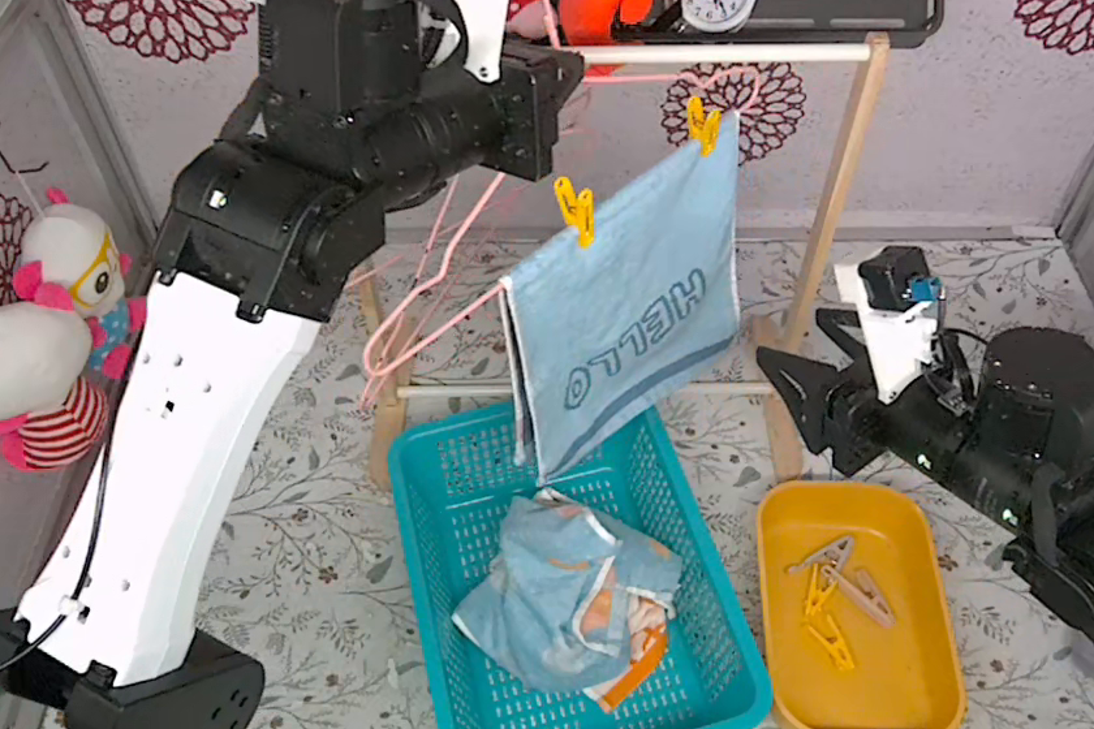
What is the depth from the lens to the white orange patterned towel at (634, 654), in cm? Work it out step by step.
Physical size ≈ 10.7 cm
Edges: (611, 711), (656, 598)
Apparent size = √((656 − 611)² + (711 − 598)²) = 122 px
Focal length ≈ 970 px
Depth = focal length × physical size / apparent size = 970 × 10.7 / 122 = 85.1 cm
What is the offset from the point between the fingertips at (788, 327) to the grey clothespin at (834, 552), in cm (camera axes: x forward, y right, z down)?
26.5, 10.5, 22.0
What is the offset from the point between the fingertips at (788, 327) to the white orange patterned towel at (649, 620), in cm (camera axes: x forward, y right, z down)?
20.8, -8.1, 26.9
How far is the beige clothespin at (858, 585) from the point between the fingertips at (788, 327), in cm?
36.1
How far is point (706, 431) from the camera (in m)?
1.056
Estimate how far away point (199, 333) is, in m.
0.426
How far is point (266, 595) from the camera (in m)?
0.935
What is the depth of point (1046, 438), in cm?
50.4
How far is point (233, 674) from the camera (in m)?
0.487
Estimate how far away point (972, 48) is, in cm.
108.7
